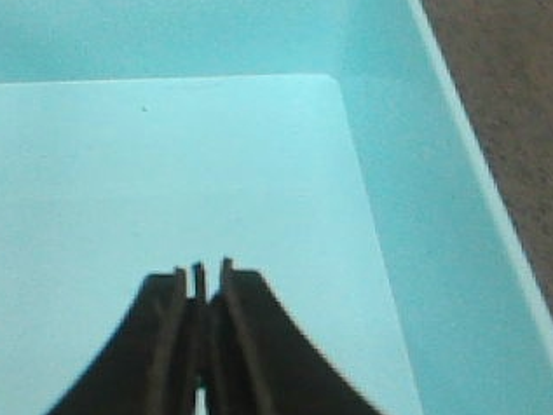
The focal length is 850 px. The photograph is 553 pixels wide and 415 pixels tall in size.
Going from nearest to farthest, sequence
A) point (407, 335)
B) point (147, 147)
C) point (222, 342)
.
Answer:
point (222, 342), point (407, 335), point (147, 147)

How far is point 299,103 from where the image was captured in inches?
18.03

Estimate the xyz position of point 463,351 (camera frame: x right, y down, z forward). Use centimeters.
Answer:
(6.0, 4.6, 29.3)

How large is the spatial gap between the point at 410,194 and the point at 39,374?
0.530ft

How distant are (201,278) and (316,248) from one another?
0.21 meters

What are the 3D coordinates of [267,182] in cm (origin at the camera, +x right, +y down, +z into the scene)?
(-0.4, -1.2, 41.5)

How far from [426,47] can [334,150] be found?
0.12 metres

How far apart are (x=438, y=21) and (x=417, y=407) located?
0.889 feet

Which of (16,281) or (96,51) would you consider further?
(96,51)

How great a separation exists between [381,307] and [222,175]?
103 millimetres

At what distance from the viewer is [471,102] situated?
472mm

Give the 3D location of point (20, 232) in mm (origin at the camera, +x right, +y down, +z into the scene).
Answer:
(-117, 12, 384)

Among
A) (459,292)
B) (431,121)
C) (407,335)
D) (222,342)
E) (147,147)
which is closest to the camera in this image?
(222,342)

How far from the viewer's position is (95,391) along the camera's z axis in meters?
0.09

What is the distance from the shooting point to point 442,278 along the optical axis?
313 millimetres

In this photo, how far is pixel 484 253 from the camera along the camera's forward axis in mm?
275

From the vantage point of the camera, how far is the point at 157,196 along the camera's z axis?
40.5cm

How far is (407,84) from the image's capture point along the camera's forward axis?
35.1 cm

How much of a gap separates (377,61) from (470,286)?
142 mm

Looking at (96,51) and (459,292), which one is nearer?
(459,292)

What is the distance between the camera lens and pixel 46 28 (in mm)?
436

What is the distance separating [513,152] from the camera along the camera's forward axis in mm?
444

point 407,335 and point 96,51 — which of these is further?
point 96,51
